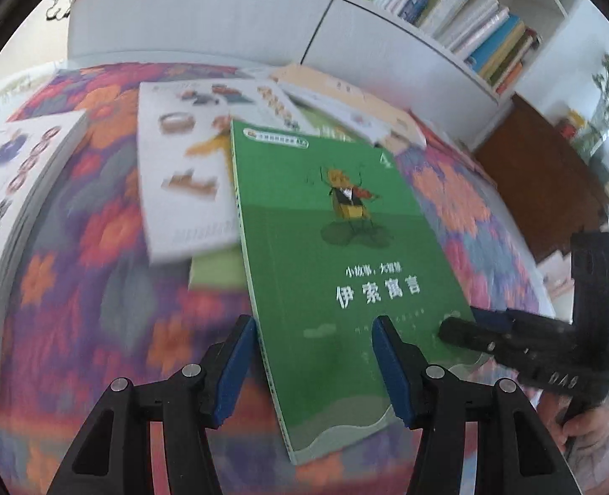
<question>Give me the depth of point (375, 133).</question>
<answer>11.4 in, roughly.</answer>
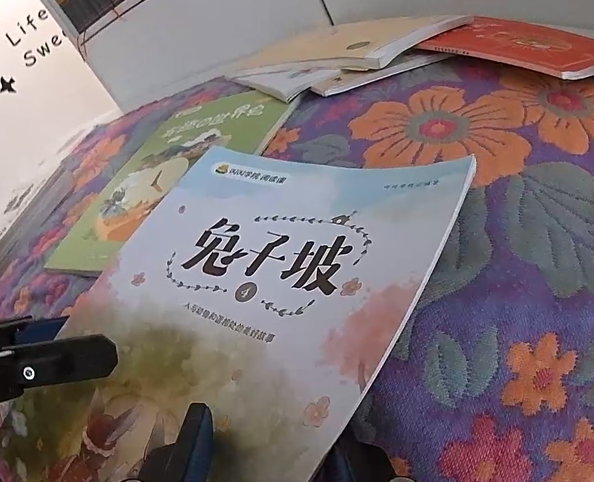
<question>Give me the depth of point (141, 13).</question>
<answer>21.3 in, roughly.</answer>
